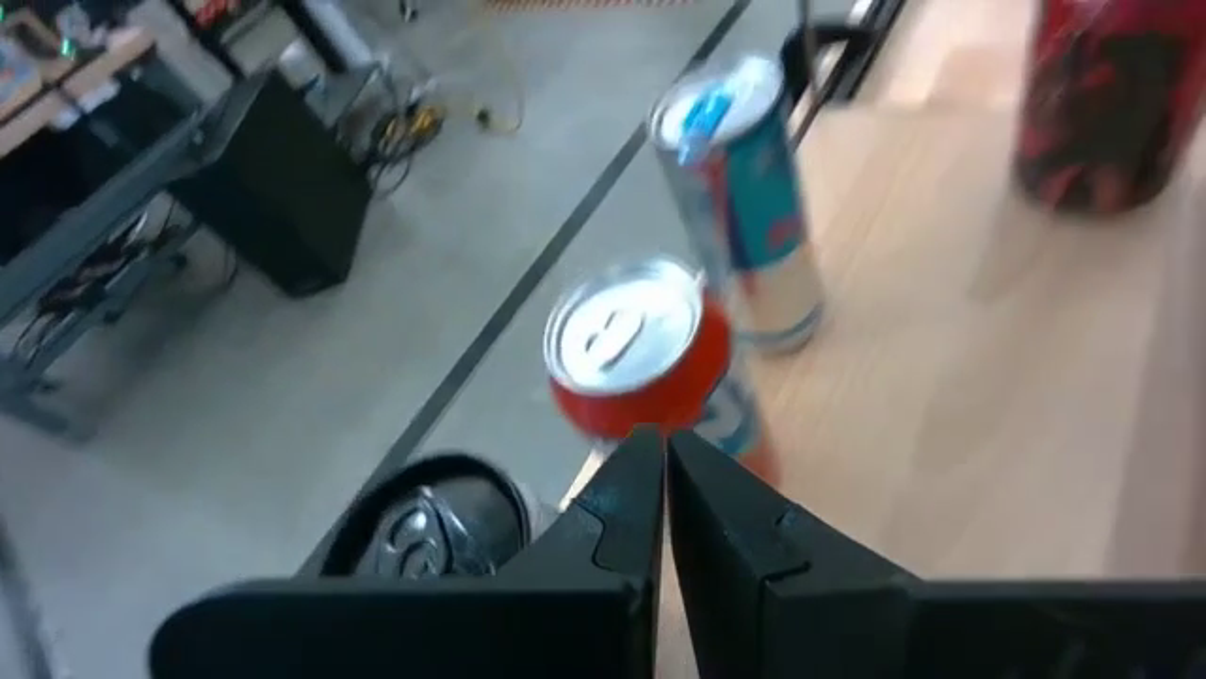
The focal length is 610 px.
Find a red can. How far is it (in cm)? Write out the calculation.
Location: (643, 364)
Endpoints: (566, 417), (738, 360)
Size in pixels = √((738 − 566)² + (417 − 360)²) = 181 px
Real size ≈ 5.8 cm
Distance from the camera = focal length × real size ÷ size in pixels = 610 × 5.8 ÷ 181 = 19.5 cm
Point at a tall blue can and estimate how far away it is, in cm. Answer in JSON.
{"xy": [718, 119], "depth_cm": 22.4}
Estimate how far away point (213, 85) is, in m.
2.66
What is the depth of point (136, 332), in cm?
252.8
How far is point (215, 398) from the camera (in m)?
2.06
